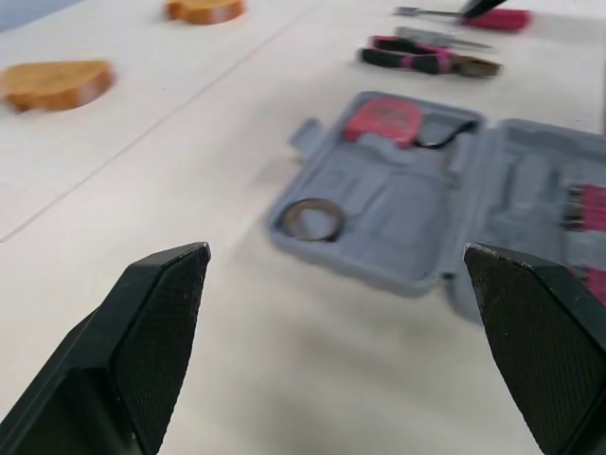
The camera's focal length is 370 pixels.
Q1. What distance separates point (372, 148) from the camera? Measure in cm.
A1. about 31.4 cm

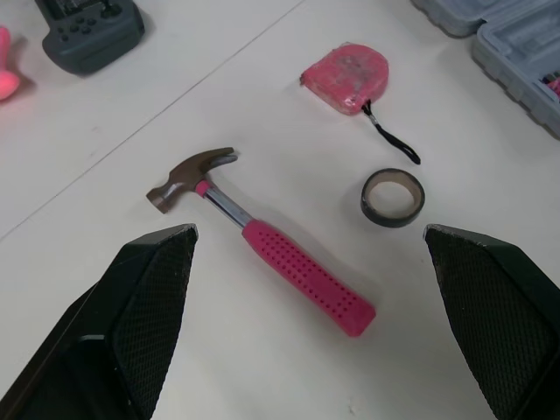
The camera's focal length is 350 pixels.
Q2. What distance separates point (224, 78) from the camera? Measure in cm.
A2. about 32.3 cm

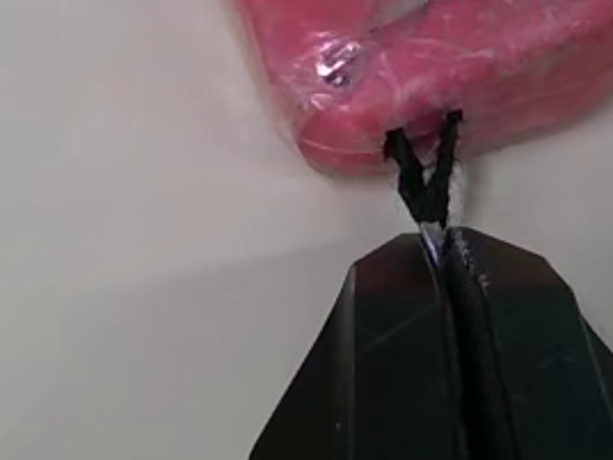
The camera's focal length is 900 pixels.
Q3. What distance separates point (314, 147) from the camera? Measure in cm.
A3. about 10.4 cm

